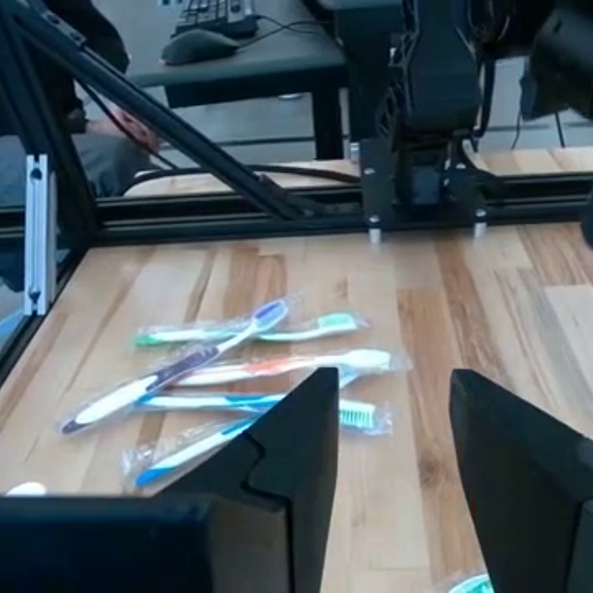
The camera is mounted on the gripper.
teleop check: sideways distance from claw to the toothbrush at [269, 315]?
Left by 0.07 meters
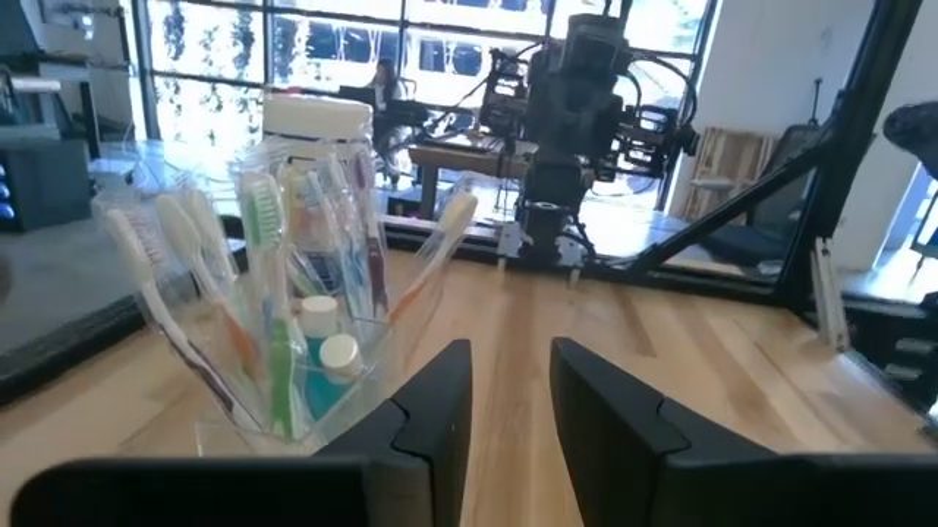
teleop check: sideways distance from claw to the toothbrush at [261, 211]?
Left by 0.11 meters
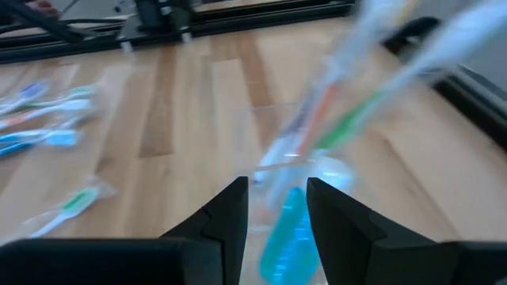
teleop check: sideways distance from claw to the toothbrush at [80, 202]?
Left by 0.17 meters
